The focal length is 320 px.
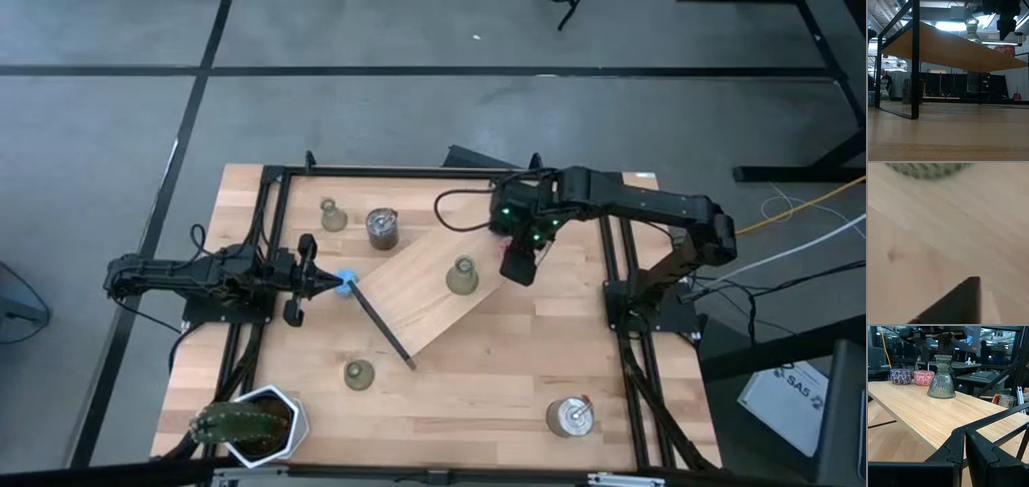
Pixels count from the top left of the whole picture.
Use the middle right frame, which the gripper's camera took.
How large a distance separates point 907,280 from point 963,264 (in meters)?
0.18

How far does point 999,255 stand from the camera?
173 millimetres

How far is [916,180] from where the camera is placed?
0.595 feet

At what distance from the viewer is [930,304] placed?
0.35 m

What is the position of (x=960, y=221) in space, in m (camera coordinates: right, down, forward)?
(0.007, -0.012, 0.177)

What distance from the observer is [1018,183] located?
165mm

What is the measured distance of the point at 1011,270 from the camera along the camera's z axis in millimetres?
172

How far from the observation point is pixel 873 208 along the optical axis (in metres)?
0.19

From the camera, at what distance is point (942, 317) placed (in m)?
0.08

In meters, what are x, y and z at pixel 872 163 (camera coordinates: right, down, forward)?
(-0.041, -0.044, 0.188)

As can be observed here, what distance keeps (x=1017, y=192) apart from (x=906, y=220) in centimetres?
6.4

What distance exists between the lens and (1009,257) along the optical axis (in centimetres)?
17.2

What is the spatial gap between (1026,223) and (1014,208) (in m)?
0.01

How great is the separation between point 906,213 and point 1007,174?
0.06m

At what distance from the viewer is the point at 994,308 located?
329 mm

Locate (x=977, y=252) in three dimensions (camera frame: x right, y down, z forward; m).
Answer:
(0.016, 0.005, 0.176)
